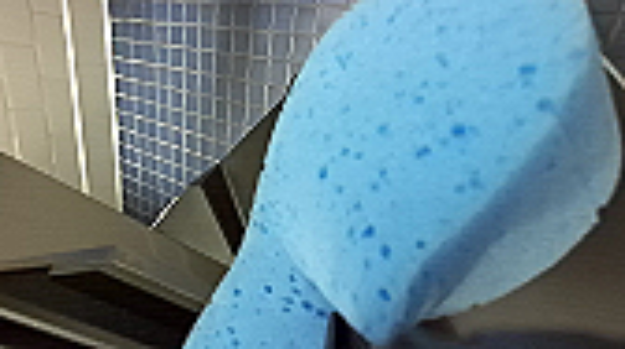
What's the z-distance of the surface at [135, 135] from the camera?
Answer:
About 0.988 meters
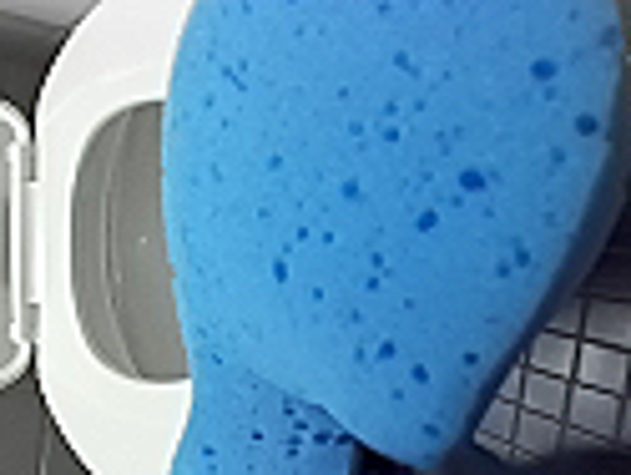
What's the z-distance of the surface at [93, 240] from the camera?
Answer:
About 0.460 meters
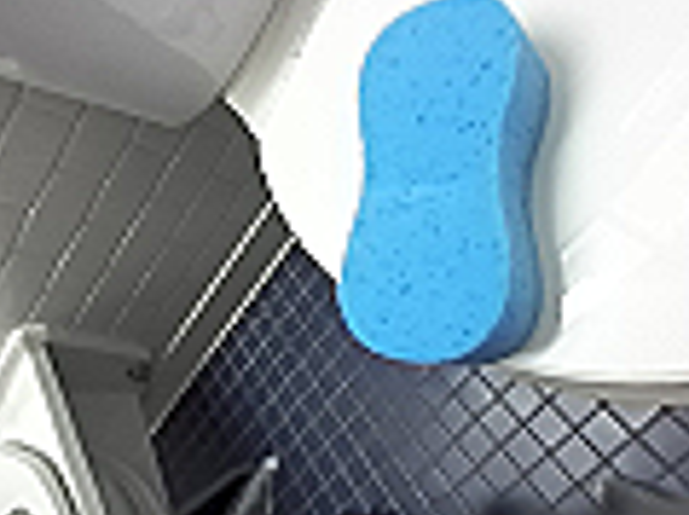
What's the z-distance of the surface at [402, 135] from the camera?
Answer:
About 0.325 meters
